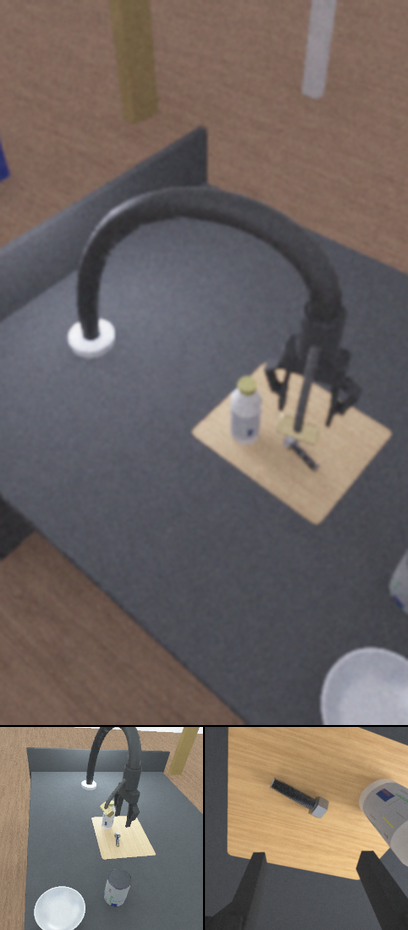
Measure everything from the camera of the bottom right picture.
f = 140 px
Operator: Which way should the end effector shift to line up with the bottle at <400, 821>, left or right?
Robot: right
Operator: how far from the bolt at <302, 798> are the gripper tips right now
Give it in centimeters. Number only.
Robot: 9.3
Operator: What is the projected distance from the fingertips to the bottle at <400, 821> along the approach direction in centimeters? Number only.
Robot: 3.0
